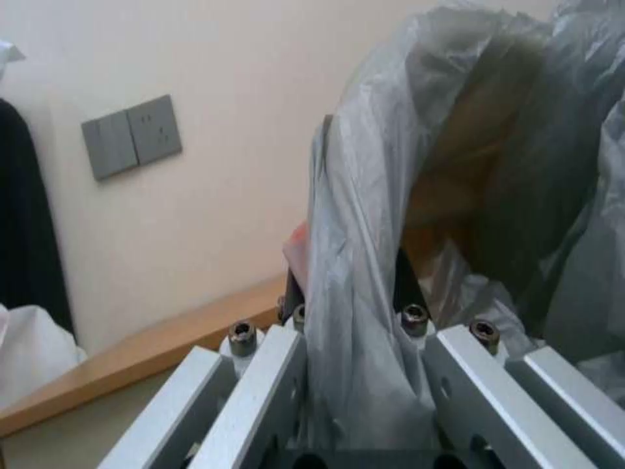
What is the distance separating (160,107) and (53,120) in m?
0.20

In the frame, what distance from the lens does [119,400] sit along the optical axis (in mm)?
296

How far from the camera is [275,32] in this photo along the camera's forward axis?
65.5 cm

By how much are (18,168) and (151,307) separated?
28.9cm

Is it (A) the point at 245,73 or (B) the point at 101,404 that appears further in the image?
(A) the point at 245,73

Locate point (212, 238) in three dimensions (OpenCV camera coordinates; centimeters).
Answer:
(-20.0, 0.7, 63.5)

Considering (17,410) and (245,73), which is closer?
(17,410)

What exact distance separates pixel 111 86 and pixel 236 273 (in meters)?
0.37

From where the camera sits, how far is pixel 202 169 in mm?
635

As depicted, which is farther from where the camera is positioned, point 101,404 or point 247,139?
point 247,139

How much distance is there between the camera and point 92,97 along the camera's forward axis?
24.09 inches

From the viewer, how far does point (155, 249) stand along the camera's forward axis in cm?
62.2

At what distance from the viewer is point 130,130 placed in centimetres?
61.7

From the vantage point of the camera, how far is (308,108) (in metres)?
0.66

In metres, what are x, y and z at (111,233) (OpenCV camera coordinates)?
(-0.390, -0.001, 0.613)

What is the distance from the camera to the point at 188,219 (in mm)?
630

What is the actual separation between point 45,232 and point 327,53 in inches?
23.62

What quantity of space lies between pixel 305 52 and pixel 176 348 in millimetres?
525

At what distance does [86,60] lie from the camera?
610 mm

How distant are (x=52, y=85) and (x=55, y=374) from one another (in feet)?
1.33

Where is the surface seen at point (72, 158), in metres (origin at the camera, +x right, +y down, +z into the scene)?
(-0.462, -0.109, 0.607)
